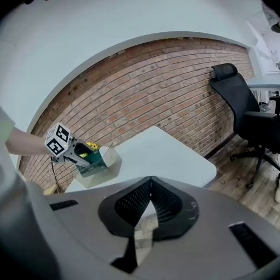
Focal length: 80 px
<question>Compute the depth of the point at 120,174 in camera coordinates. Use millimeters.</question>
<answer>~315 mm.</answer>
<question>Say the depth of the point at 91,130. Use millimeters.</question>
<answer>~679 mm.</answer>
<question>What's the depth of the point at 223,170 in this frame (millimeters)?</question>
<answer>~620 mm.</answer>
